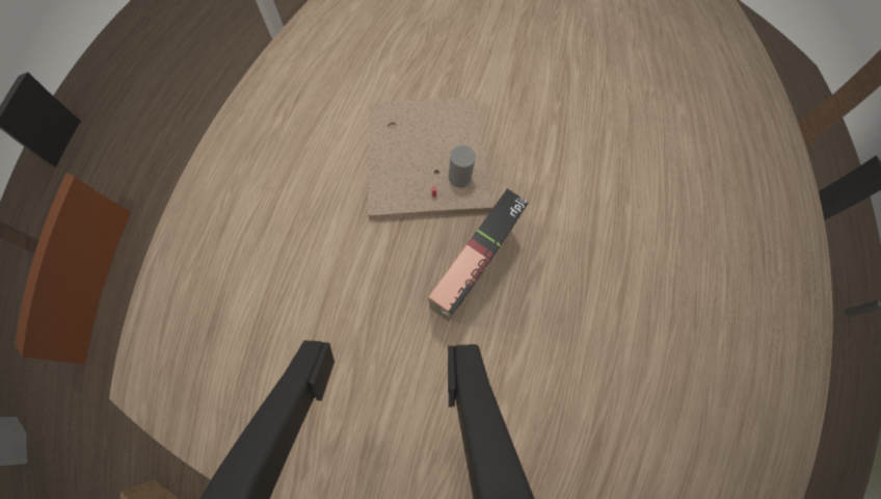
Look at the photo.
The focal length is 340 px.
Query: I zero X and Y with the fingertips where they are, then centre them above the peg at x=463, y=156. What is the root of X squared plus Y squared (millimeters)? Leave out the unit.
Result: 161
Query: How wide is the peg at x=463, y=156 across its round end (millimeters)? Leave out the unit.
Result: 21
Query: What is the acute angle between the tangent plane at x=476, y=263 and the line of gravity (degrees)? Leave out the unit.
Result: 90
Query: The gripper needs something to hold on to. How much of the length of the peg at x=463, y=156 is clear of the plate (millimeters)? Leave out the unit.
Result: 37
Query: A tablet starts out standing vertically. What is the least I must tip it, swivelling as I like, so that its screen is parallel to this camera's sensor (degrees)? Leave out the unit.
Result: 73
